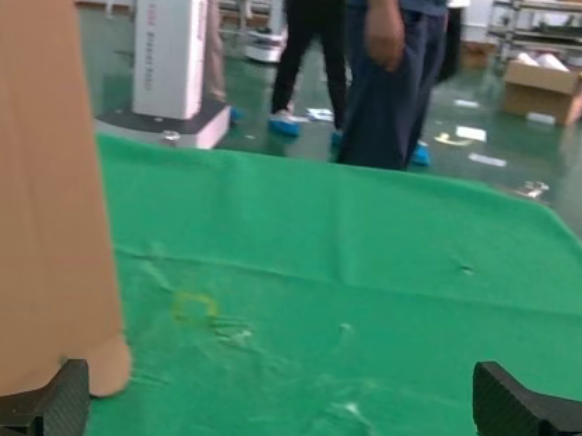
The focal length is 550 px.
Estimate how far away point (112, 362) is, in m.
0.36
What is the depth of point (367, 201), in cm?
70.6
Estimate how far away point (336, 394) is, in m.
0.39
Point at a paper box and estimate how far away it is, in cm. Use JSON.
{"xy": [539, 91], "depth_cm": 381.8}
